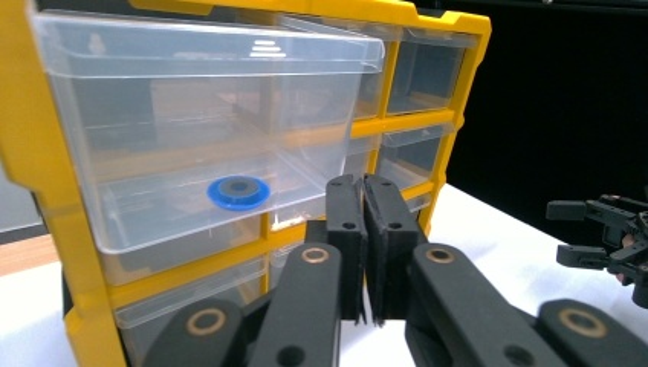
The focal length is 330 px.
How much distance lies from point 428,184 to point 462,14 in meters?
0.196

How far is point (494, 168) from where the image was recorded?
1.215m

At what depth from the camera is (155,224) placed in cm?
12.4

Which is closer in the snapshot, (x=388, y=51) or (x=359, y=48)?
(x=359, y=48)

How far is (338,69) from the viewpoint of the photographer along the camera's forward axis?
0.127 metres

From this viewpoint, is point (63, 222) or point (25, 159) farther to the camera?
point (63, 222)

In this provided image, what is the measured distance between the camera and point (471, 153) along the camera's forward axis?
4.208ft

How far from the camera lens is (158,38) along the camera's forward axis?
0.303 feet

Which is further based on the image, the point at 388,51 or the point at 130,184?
the point at 388,51

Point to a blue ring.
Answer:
(239, 190)

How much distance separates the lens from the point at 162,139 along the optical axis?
4.35 inches

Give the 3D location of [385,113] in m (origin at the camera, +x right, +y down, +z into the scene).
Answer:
(0.058, -0.067, 0.318)

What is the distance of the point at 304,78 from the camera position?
0.132 meters

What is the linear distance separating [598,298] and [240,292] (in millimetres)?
468

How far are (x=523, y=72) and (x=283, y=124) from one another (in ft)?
3.946

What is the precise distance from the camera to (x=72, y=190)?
0.560 feet

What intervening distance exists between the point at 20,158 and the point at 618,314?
607 millimetres

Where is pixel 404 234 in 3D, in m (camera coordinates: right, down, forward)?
(0.020, 0.013, 0.082)
